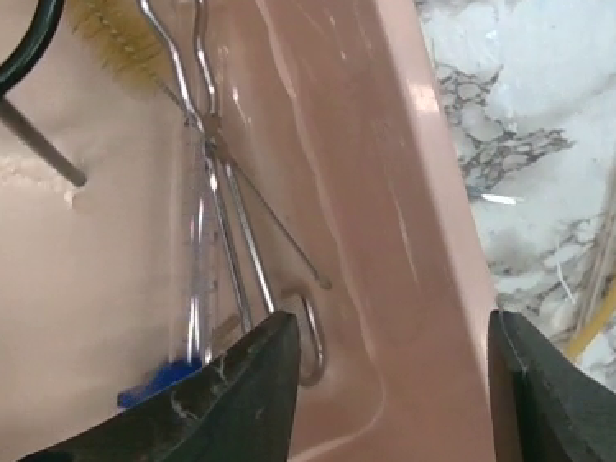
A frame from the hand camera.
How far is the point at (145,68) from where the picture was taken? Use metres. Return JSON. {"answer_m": 0.291}
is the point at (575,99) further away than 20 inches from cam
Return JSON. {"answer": false}
